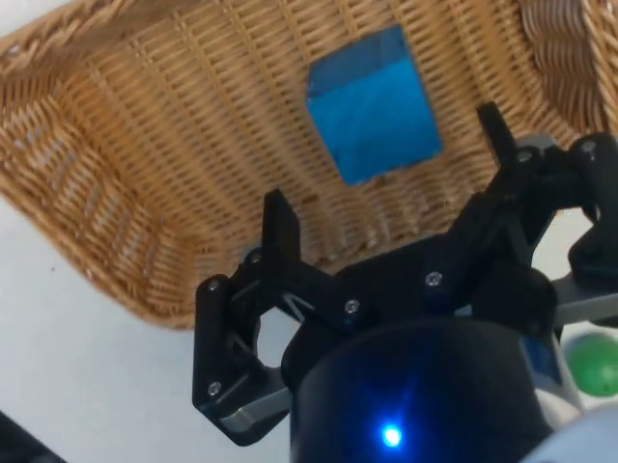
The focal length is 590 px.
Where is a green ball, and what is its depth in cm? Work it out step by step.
Location: (593, 352)
Endpoints: (591, 334), (591, 394)
Apparent span = 394 - 334 = 60 px
Real span ~ 4.2 cm
Depth = focal length * real span / apparent span = 590 * 4.2 / 60 = 41.3 cm
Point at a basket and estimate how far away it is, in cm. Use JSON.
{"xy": [155, 116], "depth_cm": 32.9}
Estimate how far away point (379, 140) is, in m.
0.270
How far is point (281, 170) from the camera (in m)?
0.345
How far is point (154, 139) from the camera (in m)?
0.338
